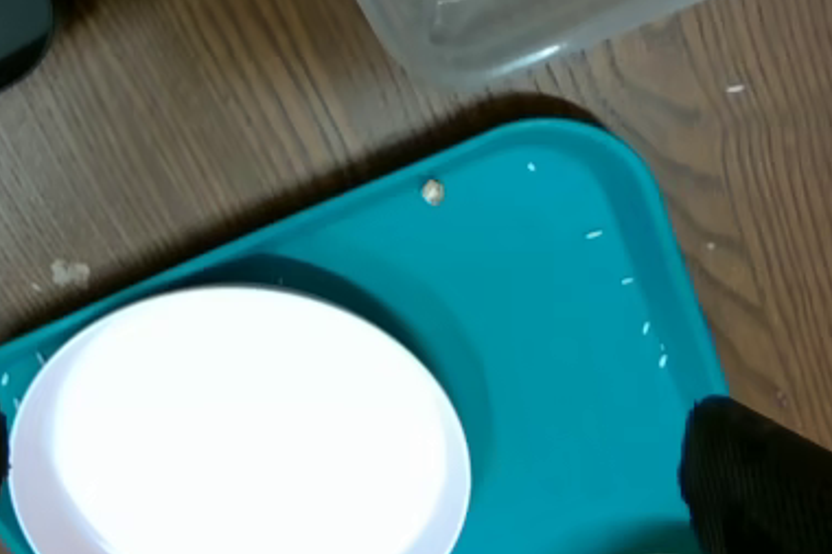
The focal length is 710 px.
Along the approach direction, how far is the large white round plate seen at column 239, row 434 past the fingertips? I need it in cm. Roughly 15.0 cm.
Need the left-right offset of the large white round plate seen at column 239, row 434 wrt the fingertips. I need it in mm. Roughly 45 mm to the left.
